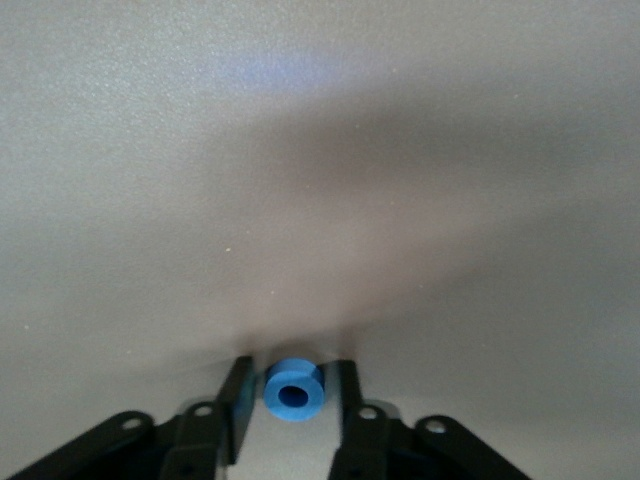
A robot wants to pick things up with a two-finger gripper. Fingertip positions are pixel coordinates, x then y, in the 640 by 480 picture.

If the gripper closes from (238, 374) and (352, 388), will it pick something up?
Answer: Yes

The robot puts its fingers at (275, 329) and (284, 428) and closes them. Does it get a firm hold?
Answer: Yes

